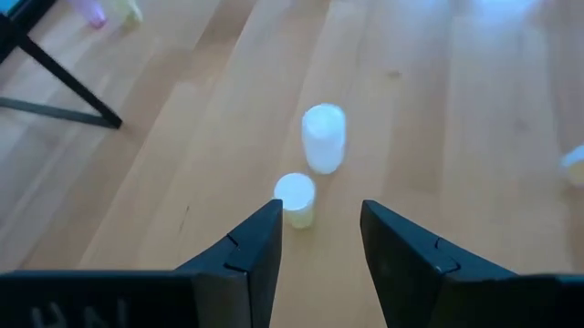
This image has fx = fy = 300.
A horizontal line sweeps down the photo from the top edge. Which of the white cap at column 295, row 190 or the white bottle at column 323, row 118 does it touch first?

the white bottle

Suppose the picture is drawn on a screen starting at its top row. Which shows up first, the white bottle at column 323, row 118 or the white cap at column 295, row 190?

the white bottle

